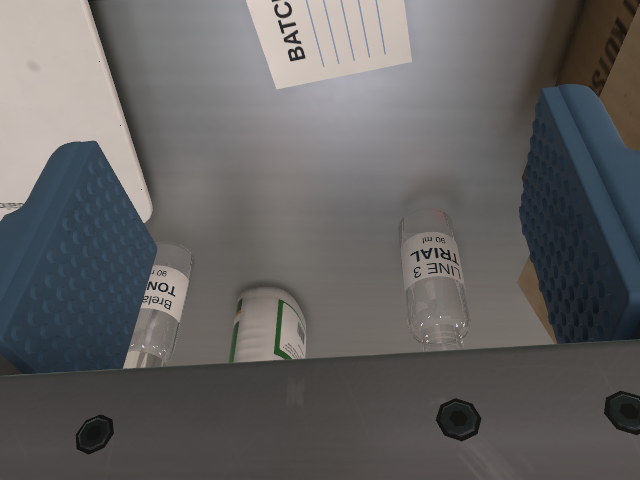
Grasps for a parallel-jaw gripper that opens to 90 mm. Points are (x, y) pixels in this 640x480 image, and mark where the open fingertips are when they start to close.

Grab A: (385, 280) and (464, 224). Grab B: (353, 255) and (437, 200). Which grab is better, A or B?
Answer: A

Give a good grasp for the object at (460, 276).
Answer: [[386, 253], [475, 248]]

